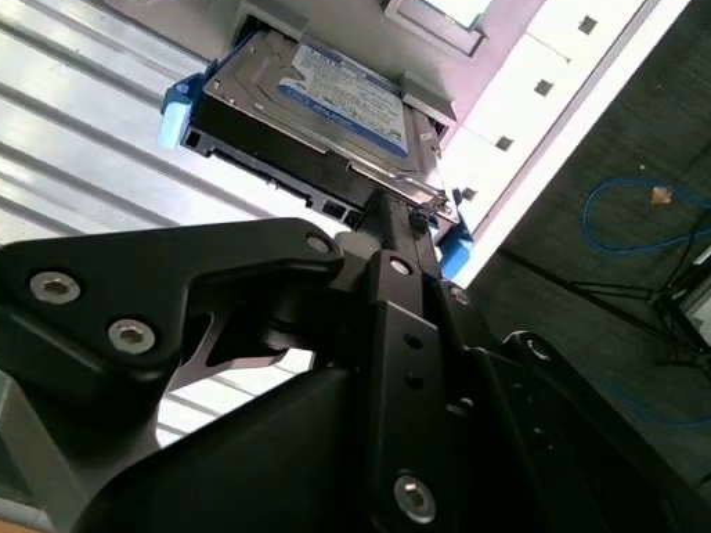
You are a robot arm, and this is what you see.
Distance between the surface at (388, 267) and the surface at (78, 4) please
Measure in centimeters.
My estimate is 28.8 cm.
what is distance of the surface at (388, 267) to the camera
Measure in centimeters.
I'd say 12.0 cm.
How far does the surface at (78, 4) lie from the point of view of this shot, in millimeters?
305 mm.
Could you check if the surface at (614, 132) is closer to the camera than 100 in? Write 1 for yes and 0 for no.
1
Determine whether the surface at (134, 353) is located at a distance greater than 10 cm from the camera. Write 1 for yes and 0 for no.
0
